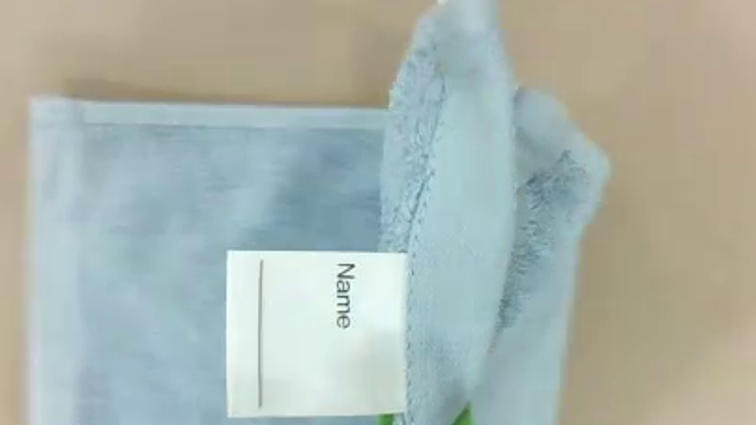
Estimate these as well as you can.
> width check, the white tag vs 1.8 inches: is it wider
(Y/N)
N
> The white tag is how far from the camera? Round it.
5 inches
